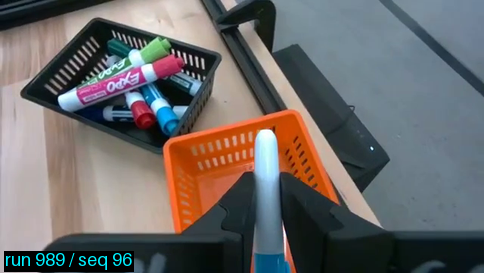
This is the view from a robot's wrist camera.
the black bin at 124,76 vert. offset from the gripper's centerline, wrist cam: 1.1 inches up
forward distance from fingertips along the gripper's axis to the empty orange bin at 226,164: 4.5 inches
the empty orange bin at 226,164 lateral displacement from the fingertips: 1.0 inches left
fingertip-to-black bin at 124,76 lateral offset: 4.8 inches left
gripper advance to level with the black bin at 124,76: 5.5 inches
